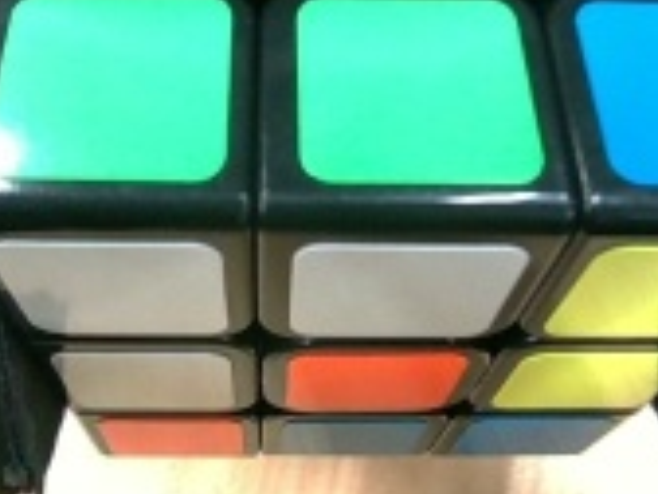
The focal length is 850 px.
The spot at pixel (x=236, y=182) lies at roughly 6 centimetres from the camera.
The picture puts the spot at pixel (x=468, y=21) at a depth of 7 centimetres.
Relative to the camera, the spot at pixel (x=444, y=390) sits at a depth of 9 centimetres.
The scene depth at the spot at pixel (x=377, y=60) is 7 centimetres.
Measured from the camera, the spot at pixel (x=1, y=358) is 8 centimetres away.
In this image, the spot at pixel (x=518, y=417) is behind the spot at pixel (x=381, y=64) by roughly 3 centimetres.
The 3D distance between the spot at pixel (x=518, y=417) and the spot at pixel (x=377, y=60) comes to 5 centimetres.
